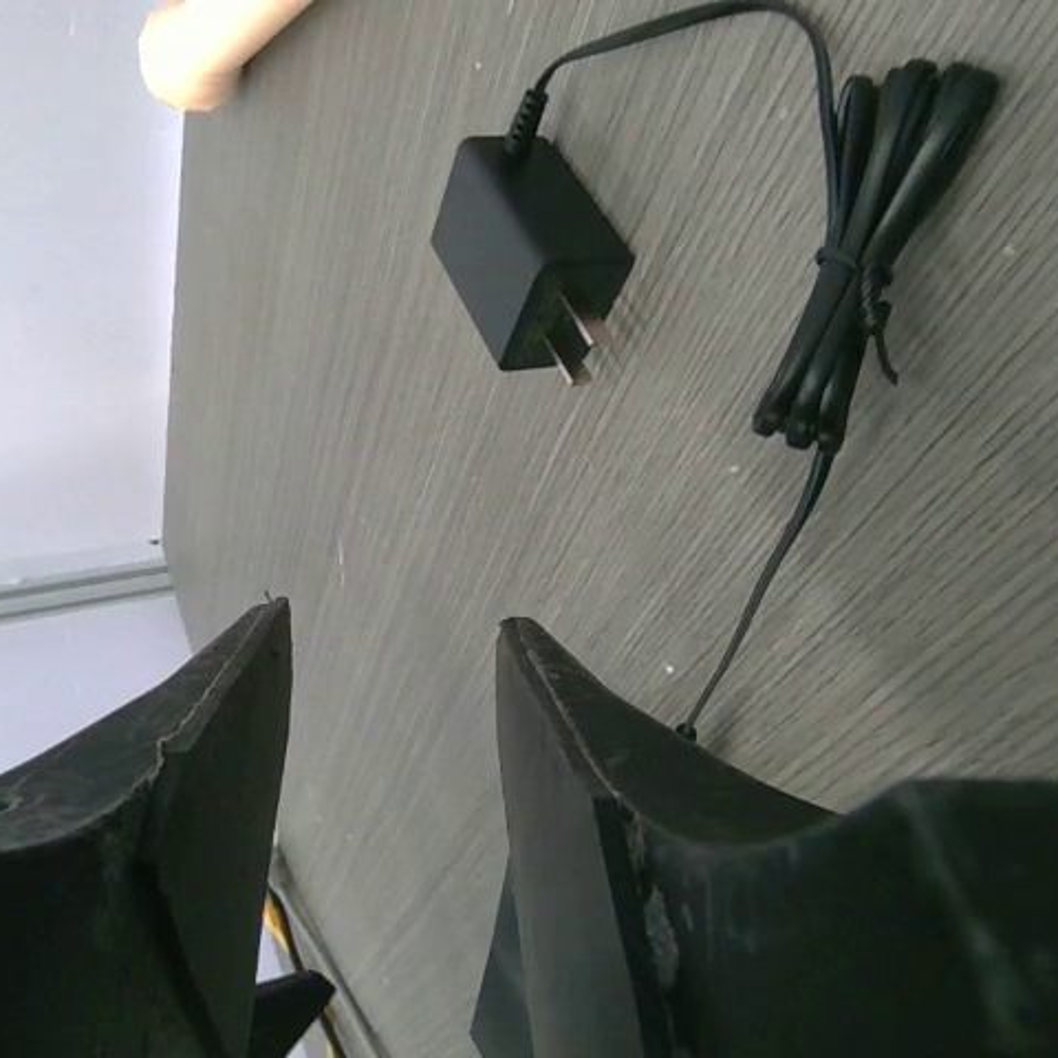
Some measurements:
**Question:** Measured side to side, is the adapter near (536, 254) larger than 3.3 inches? (yes/no)
**Answer:** No.

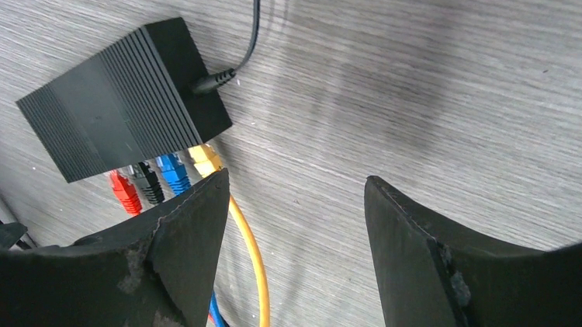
**Question:** Measured side to side, is the ribbed black plastic switch box larger than 1 inch? (yes/no)
**Answer:** Yes.

